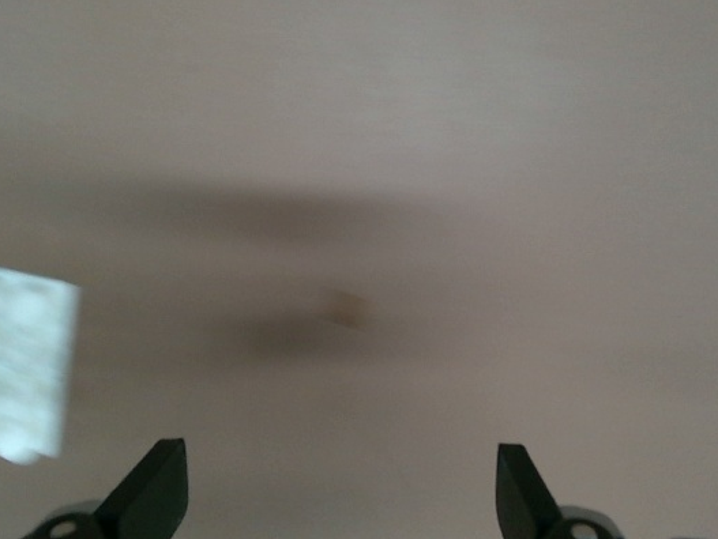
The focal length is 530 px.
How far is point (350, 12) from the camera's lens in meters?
0.319

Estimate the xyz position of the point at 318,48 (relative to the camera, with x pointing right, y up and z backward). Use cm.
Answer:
(-2.5, 13.7, -32.4)

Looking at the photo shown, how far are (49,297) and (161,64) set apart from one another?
0.172 meters

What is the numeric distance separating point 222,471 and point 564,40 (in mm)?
377

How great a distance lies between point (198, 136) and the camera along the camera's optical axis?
1.105ft

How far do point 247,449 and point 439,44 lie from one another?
308mm

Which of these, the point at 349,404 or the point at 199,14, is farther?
the point at 349,404

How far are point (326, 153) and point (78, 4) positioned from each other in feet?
0.562

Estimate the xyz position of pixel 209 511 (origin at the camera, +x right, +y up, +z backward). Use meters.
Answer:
(-0.111, -0.180, -0.398)

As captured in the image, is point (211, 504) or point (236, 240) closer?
point (236, 240)

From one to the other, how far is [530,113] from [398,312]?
0.157 metres

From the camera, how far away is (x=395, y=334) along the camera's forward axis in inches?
14.44

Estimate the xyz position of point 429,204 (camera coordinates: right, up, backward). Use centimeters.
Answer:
(4.7, 4.3, -34.6)

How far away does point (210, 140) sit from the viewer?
1.107ft

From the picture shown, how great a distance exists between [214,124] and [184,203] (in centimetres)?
5.5

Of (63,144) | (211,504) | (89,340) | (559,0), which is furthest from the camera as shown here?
(211,504)

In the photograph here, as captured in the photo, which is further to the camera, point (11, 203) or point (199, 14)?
point (11, 203)

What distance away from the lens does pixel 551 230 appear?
1.148ft

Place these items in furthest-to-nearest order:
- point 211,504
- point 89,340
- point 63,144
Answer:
point 211,504 > point 89,340 > point 63,144

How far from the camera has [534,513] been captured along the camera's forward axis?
113 mm

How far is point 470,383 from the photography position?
0.376 metres

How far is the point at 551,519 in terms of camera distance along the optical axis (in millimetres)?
112

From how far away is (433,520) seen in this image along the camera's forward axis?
15.83 inches
